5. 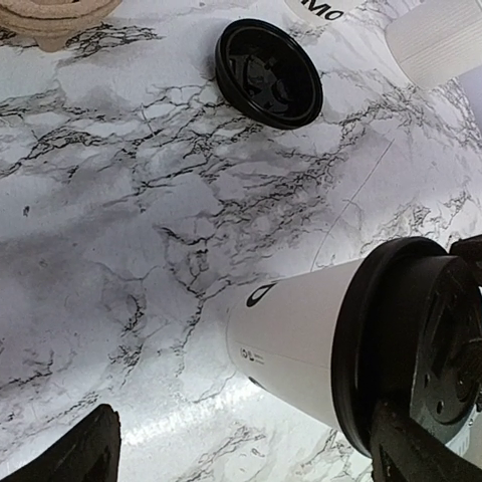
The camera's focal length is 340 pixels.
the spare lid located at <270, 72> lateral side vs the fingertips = right
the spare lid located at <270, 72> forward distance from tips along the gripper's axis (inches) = 8.2
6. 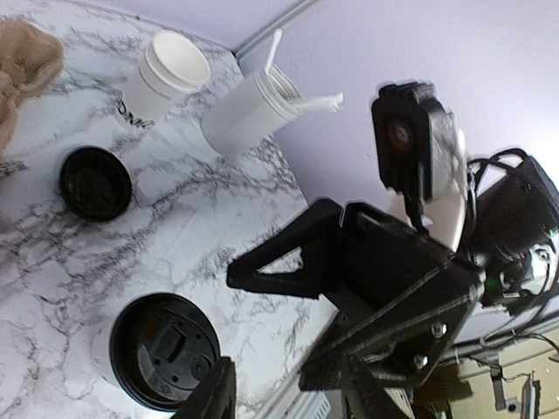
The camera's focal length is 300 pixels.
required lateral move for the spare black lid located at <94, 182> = left
